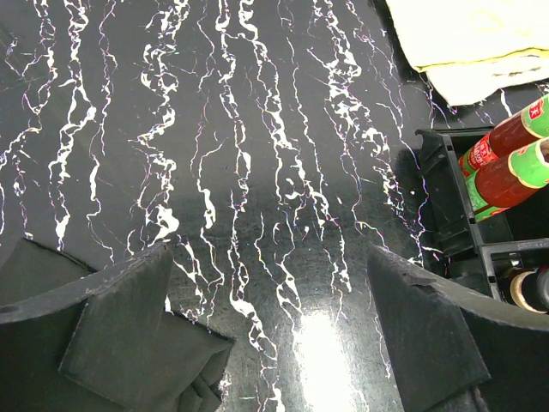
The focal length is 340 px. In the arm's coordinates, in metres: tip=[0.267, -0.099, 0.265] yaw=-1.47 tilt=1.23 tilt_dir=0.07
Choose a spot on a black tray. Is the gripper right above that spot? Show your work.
Black tray: at (481, 249)
Spot straight below the gripper: (257, 303)
Error right in the picture ≈ 0.227 m
Error up in the picture ≈ 0.048 m
Picture right, in the arm's axes = (cos(yaw), sin(yaw)) = (cos(-1.47), sin(-1.47)) = (0.101, -0.995)
Picture up, in the arm's axes = (-sin(yaw), cos(yaw)) = (0.995, 0.101)
Move = error right × picture right + error up × picture up = 0.227 × (0.101, -0.995) + 0.048 × (0.995, 0.101) = (0.071, -0.221) m
Target = tip + move = (0.267, -0.099) + (0.071, -0.221) = (0.338, -0.320) m
Distance to move = √(0.071² + (-0.221)²) = 0.232 m
Lined up (within 0.02 m)? 0.232 ≥ 0.02, so no
